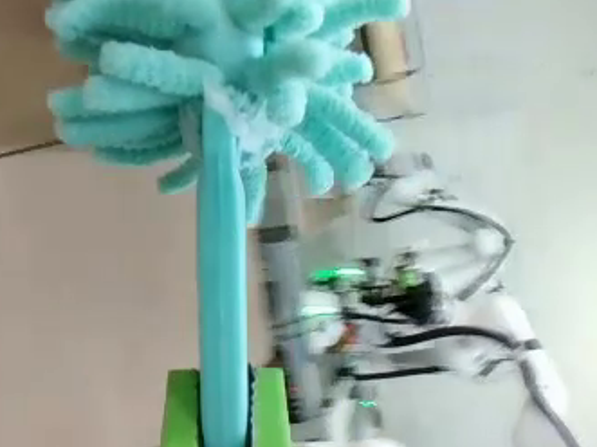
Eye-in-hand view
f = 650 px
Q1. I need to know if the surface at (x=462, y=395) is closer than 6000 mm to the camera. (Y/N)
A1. Y

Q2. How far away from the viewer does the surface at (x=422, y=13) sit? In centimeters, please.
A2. That's 361.2 cm.

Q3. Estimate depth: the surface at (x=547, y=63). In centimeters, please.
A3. 350.2 cm, roughly.

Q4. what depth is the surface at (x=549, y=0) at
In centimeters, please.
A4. 344.4 cm, roughly.

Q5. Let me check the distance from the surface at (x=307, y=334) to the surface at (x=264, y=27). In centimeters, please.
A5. That's roughly 212.9 cm.

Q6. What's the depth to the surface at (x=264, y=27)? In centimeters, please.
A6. That's 12.3 cm.

